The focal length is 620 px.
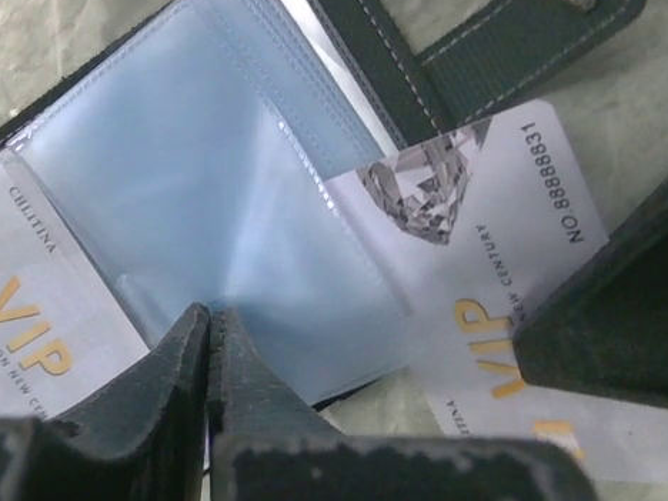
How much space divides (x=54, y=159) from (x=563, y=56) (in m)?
0.12

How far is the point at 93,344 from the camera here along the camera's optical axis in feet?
0.49

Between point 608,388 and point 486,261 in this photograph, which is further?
point 486,261

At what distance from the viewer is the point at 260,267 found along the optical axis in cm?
14.9

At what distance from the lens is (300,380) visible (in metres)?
0.16

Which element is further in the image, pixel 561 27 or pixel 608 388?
pixel 561 27

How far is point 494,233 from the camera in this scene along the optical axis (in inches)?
5.95

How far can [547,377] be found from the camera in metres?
0.13

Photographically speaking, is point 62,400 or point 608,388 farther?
point 62,400

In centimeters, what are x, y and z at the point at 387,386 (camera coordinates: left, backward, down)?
(-1.3, -16.5, 3.5)

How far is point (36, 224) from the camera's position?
141 mm

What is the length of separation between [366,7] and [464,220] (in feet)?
0.18

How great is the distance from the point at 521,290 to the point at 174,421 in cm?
10.0

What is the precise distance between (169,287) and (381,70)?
0.07m

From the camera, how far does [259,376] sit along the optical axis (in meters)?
0.10

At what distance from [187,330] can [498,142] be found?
0.261ft

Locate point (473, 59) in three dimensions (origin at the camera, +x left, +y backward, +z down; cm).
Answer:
(-3.1, -14.6, -4.4)

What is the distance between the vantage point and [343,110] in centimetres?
14.5

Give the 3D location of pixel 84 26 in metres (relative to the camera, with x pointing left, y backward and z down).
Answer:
(0.059, -0.138, -0.053)

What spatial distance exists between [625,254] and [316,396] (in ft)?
0.27

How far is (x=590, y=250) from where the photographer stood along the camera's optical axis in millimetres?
146
